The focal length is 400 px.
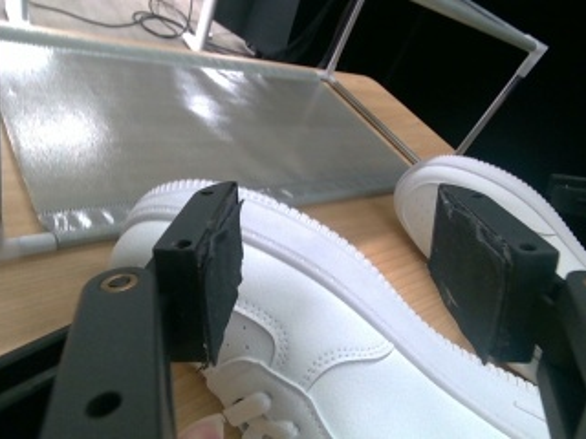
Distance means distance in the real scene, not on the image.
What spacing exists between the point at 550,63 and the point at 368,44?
69.3 cm

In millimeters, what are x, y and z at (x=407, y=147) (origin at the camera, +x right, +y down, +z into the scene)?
(167, -105, 569)

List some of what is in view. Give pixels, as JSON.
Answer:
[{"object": "laces", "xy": [246, 408]}]

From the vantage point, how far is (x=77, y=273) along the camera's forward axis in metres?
0.238

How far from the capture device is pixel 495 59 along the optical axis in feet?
4.093

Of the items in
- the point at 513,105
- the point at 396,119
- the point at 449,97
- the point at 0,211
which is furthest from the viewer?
the point at 449,97

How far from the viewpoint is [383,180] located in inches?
18.31

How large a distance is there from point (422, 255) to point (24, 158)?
0.343m

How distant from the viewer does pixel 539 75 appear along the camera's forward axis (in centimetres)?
113.9

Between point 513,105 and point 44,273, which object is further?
point 513,105

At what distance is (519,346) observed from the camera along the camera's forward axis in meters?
0.078

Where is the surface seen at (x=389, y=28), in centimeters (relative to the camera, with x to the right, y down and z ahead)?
(37.4, -74.2, 151.9)

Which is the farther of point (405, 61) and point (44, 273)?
point (405, 61)

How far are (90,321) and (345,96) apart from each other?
60.7cm

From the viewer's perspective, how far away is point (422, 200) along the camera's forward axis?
14.25 inches

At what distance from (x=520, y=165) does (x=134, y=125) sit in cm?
120.1

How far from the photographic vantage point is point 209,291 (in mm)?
82

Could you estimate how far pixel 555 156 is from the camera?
112.3 cm
